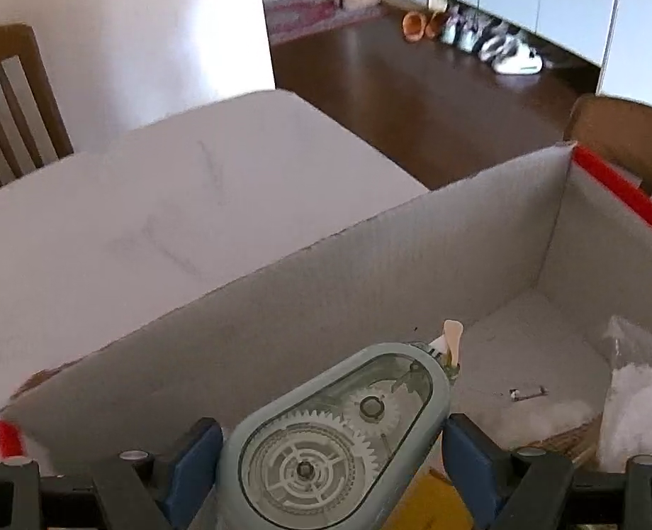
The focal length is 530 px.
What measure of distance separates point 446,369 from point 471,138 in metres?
1.714

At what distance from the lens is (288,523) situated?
12.8 cm

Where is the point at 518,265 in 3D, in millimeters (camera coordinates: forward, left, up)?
(281, -106, 1)

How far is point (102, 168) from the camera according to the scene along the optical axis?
43.9cm

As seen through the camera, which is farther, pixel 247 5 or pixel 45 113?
pixel 247 5

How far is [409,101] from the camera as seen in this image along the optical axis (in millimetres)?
1926

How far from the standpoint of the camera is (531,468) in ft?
0.307

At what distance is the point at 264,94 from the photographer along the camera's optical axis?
1.632 ft

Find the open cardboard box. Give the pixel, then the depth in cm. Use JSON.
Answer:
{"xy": [409, 253], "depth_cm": 22.7}

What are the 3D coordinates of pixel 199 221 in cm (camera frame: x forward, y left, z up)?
(38.0, 9.2, 3.3)

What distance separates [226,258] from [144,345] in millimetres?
176

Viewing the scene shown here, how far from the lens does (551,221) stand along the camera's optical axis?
0.265m

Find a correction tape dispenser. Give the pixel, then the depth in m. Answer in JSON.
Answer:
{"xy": [332, 460], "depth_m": 0.140}

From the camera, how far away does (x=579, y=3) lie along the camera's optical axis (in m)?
1.615

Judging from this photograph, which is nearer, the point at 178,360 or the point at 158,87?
the point at 178,360

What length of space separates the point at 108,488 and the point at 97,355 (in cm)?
9.5

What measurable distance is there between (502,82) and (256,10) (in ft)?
3.996

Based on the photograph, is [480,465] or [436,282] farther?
[436,282]

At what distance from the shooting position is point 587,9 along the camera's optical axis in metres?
1.600
